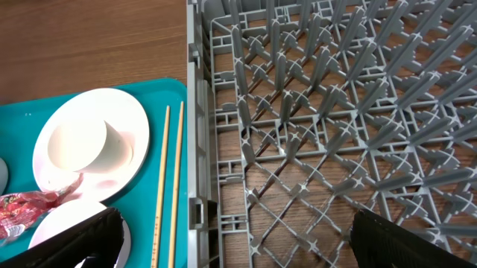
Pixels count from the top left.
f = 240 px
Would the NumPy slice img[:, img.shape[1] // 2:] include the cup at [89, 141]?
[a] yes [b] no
b
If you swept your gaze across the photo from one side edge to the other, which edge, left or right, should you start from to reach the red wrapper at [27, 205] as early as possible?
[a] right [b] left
b
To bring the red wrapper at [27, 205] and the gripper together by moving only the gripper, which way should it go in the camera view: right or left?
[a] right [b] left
b
